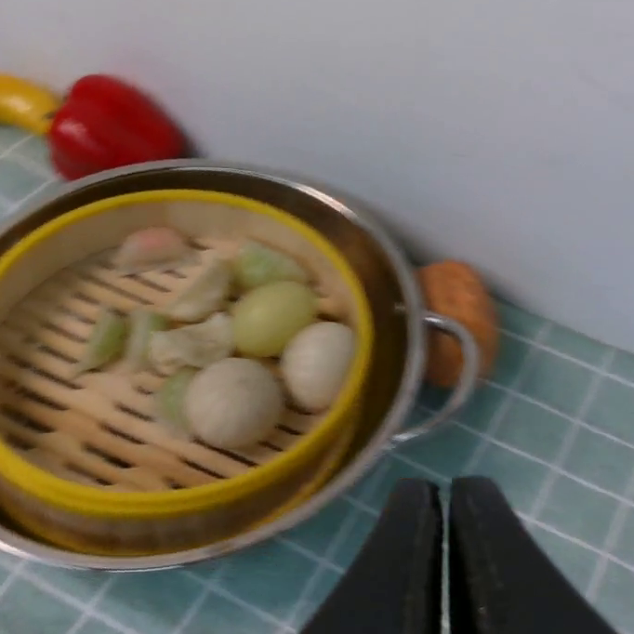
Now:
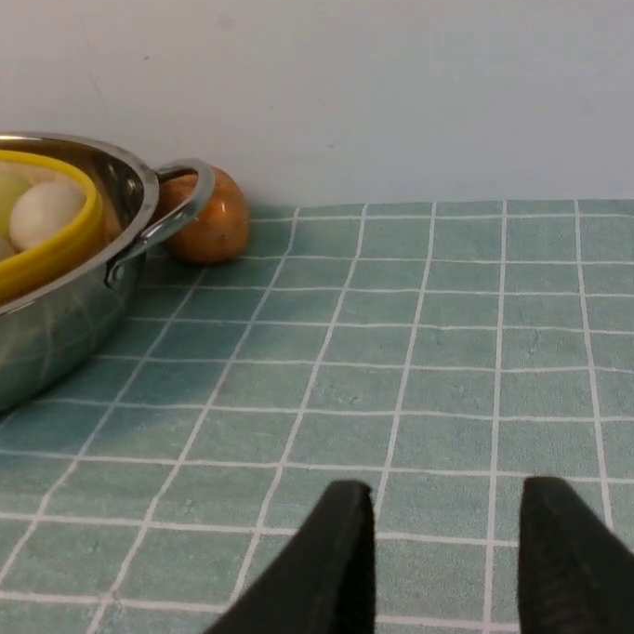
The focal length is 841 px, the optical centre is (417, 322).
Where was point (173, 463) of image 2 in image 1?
out of view
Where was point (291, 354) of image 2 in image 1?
hidden
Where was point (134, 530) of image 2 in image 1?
out of view
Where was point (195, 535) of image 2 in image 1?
out of view
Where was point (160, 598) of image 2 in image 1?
out of view
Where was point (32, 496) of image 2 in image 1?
out of view
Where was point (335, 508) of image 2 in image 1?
on the gripper
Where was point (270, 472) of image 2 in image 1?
out of view
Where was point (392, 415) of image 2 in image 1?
out of view
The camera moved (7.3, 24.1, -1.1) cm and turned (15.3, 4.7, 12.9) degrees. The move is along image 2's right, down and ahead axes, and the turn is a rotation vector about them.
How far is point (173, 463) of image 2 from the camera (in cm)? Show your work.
Match in image 1: out of view, so can't triangulate
Depth by eye: about 37.9 cm
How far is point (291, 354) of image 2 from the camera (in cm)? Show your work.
Match in image 1: hidden, so can't triangulate
Depth by eye: about 45.2 cm
